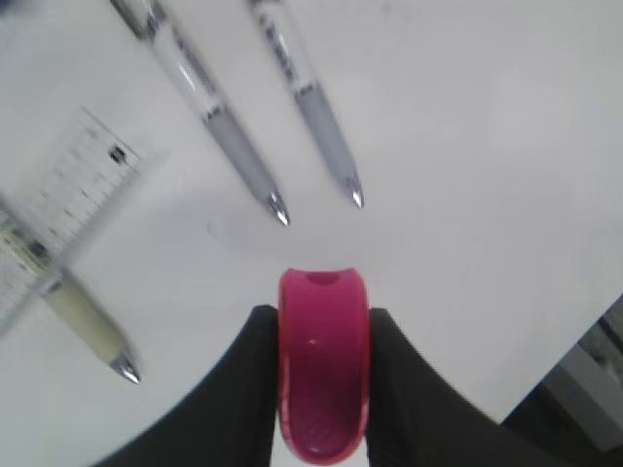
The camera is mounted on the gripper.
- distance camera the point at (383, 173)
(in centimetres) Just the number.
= 22
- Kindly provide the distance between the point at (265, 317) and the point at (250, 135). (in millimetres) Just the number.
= 110
